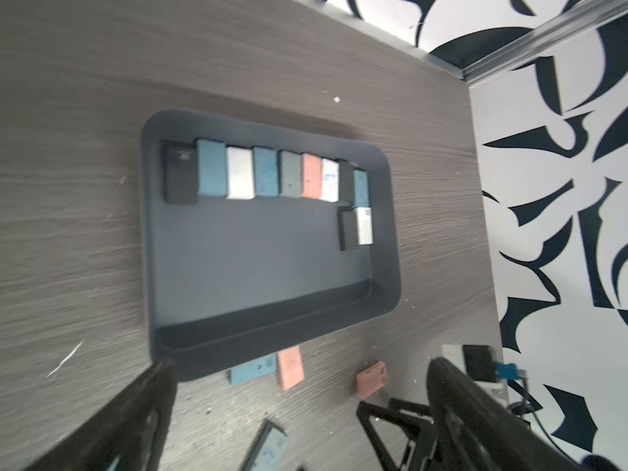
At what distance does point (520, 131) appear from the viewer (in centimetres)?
57.2

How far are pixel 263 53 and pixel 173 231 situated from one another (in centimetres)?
20.7

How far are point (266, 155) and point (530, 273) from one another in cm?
62.0

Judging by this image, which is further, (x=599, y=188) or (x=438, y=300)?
(x=599, y=188)

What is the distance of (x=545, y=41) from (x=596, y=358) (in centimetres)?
56.1

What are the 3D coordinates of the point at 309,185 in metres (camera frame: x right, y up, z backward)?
(-0.006, 0.052, -0.290)

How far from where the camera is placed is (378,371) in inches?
13.52

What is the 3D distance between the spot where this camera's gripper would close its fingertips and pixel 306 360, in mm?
208

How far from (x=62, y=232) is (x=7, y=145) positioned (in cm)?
6.1

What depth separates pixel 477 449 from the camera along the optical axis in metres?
0.08

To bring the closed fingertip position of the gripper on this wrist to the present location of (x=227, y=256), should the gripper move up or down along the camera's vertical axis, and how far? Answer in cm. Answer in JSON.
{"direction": "up", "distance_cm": 2.9}

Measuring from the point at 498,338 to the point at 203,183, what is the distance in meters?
0.64

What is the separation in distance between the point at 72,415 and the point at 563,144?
2.557ft

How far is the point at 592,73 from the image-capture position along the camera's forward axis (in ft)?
1.61

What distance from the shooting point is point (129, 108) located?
0.658 ft

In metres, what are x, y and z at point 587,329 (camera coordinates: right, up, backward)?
(0.510, -0.165, -0.534)

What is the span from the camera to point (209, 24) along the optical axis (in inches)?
9.67

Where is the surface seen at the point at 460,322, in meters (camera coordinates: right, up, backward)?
(0.259, -0.144, -0.494)

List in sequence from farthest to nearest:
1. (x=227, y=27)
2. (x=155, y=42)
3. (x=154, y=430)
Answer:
(x=227, y=27) > (x=155, y=42) > (x=154, y=430)

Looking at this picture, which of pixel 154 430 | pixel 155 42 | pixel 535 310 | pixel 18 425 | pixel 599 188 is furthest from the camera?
pixel 535 310

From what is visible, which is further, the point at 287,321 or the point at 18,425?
the point at 287,321

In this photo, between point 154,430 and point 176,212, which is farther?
point 176,212

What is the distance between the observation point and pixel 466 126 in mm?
584

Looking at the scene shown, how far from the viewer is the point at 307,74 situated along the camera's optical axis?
1.048 feet

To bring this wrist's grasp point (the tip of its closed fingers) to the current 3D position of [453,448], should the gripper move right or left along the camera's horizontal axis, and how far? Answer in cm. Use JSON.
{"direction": "right", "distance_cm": 4.9}

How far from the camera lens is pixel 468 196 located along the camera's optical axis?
559 mm

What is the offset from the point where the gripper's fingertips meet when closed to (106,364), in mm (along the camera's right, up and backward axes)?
(-144, -41, -87)
